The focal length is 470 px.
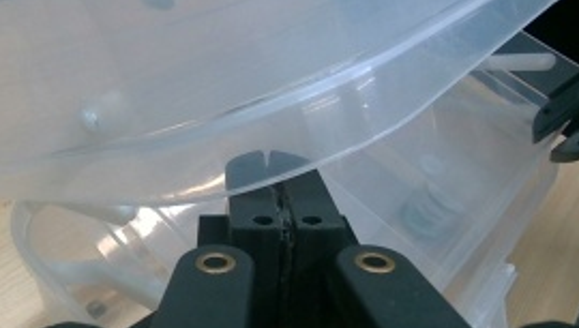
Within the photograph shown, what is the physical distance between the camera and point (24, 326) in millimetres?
255

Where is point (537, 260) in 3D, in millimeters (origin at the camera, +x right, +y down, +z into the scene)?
(212, 84, 423)

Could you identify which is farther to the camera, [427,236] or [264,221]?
[427,236]

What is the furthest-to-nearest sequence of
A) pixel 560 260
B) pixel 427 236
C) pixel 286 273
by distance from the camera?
pixel 560 260 → pixel 427 236 → pixel 286 273

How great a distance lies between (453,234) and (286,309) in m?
0.343

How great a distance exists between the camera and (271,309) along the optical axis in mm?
89

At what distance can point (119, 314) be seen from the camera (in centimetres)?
27.8

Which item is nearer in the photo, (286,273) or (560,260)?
(286,273)

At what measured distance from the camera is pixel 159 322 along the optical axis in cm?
6.1

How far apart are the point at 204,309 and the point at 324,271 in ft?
0.100

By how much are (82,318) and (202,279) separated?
0.234 m

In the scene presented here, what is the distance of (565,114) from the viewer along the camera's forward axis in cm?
25.3

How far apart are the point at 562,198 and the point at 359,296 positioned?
49.5 cm

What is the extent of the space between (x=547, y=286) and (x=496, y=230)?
5.9 centimetres

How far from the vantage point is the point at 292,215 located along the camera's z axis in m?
0.095

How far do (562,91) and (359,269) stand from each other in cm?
22.8

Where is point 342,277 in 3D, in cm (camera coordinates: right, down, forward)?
(0.8, 1.9, 7.7)

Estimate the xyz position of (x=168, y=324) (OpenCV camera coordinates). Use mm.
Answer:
(-17, 22, 61)

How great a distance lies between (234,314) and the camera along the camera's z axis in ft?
0.211

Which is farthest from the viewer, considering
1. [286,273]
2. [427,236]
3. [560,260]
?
[560,260]

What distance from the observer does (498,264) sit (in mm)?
397

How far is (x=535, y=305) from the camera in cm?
38.8

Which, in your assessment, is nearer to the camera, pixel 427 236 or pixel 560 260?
pixel 427 236
